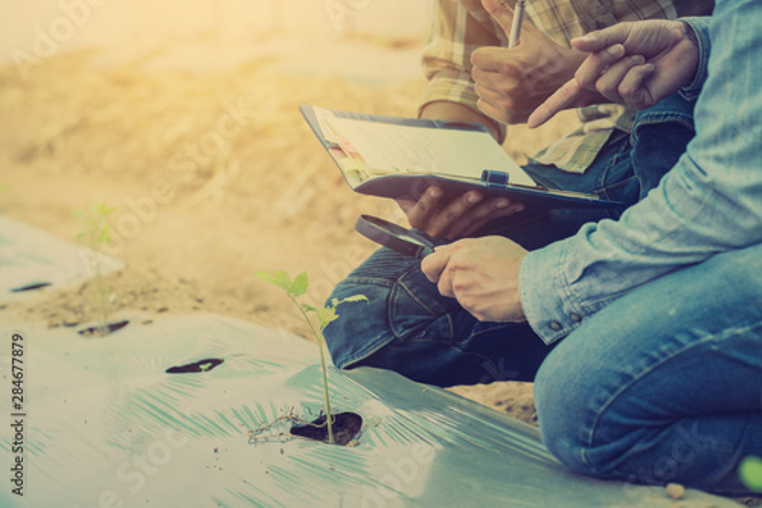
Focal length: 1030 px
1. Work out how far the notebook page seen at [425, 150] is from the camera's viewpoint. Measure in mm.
1015 mm
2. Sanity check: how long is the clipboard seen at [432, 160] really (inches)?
12.4 in
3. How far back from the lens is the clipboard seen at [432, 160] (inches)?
39.2 in
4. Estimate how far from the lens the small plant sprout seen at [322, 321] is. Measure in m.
0.952 m
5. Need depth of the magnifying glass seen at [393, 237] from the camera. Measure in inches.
37.7 in
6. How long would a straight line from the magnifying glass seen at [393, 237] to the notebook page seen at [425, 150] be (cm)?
11.0 cm
